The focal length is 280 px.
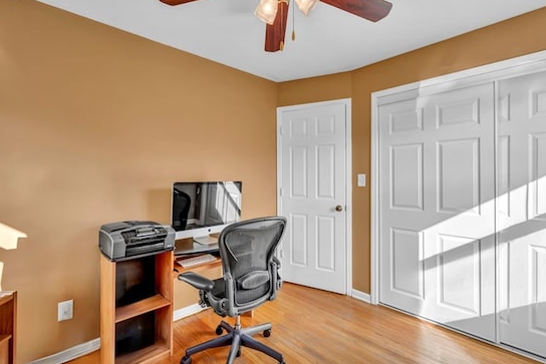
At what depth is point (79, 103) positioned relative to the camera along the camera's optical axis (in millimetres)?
2007

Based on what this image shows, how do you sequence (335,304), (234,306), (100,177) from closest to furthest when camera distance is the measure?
(234,306) → (100,177) → (335,304)

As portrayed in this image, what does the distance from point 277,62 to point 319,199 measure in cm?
152

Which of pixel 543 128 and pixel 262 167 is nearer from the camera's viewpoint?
pixel 543 128

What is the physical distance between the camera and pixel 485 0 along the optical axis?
1738 mm

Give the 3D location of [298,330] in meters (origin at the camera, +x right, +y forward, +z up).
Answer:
(0.22, 2.35, -1.24)

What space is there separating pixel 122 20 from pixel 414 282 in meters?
3.23

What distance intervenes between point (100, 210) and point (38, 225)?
1.18 ft

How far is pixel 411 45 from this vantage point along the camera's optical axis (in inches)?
92.6

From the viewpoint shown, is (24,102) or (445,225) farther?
(445,225)

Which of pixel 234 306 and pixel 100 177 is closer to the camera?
pixel 234 306

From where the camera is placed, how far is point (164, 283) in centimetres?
211

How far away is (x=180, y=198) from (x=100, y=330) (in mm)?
1026

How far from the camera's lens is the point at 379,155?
108 inches

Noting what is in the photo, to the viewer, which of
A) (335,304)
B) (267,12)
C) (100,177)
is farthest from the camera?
(335,304)

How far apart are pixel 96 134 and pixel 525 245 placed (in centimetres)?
321

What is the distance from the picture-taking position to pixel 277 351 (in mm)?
2070

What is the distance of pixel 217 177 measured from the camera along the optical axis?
2847 millimetres

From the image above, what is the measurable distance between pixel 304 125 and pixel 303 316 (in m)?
1.99

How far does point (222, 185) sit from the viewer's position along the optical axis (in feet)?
8.18

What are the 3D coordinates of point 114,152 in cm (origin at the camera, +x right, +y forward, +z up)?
(-122, 217, 23)

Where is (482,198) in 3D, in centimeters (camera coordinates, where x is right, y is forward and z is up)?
(163, 213, -12)

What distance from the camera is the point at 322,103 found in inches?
122
